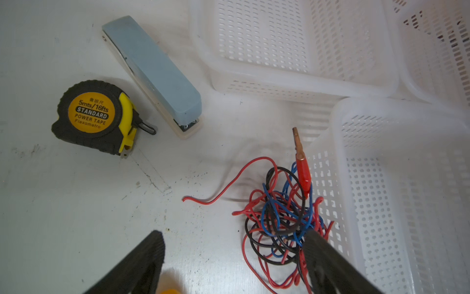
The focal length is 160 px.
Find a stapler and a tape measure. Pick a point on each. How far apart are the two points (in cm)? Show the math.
Stapler: at (175, 97), depth ≈ 16.9 cm
Tape measure: at (98, 121), depth ≈ 17.1 cm
Gap in the image plane ≈ 8.4 cm
Depth gap = 17.1 − 16.9 = 0.2 cm
Distance = √(gap in the image plane² + depth gap²) = √(8.4² + 0.2²) = 8.4 cm
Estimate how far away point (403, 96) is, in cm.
22.0
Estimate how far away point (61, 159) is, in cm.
18.3
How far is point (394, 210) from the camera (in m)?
0.298
